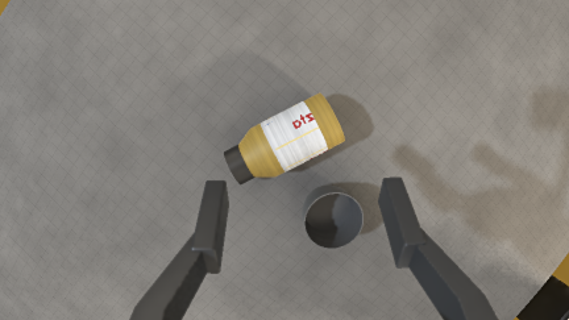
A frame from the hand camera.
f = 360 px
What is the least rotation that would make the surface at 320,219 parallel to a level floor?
Approx. 0°
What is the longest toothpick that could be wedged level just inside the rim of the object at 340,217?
Approx. 47 mm
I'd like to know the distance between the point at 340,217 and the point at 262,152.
Approx. 103 mm
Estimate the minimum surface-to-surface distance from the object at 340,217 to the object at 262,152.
Approx. 27 mm
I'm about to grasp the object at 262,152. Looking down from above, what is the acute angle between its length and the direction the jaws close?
Approx. 26°
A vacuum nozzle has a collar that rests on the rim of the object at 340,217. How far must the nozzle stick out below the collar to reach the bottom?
Approx. 32 mm
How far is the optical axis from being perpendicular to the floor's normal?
Approx. 78°
